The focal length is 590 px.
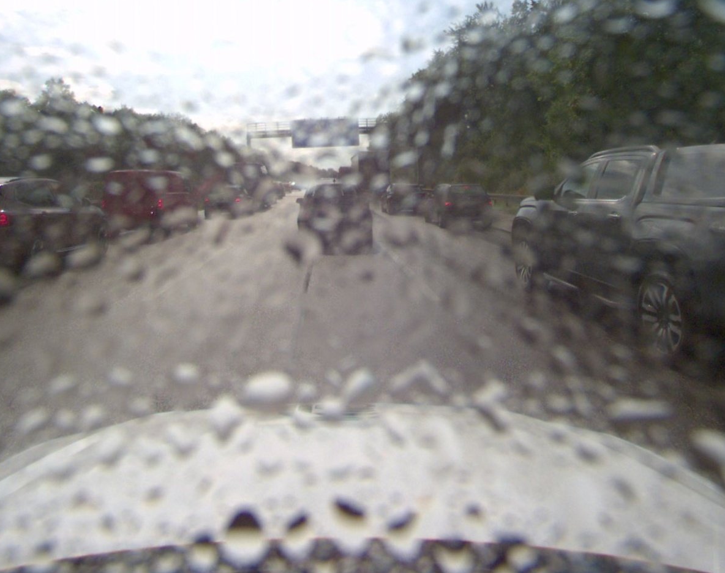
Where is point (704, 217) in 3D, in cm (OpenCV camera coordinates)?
(245, -52, 445)

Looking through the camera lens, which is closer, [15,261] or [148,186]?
[15,261]

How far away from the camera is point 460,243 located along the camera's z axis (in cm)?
1432

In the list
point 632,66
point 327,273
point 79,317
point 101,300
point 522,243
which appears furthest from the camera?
point 632,66

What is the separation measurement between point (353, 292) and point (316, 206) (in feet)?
17.7

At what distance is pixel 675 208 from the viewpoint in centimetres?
493

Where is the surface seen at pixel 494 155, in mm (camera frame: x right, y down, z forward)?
(11333, -11291, 51280)

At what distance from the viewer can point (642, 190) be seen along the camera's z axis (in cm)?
545

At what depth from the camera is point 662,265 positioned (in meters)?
5.47

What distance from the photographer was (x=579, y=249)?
21.6ft

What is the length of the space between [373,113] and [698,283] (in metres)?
66.6

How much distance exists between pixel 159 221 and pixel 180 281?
25.4ft

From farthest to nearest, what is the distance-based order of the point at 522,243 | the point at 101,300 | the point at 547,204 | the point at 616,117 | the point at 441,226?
the point at 616,117 > the point at 441,226 > the point at 522,243 > the point at 101,300 > the point at 547,204

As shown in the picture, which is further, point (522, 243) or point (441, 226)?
point (441, 226)

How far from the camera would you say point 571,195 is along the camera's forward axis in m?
7.00

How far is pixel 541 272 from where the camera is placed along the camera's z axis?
7836 millimetres

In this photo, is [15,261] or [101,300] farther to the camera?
[15,261]

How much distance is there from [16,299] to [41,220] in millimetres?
2409

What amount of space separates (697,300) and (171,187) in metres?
15.2

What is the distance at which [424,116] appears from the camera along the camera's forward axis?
75861 mm

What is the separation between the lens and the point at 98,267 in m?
10.6

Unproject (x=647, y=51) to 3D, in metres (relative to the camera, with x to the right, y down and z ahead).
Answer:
(11.72, -9.56, 24.09)

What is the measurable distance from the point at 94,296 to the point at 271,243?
7.16 meters
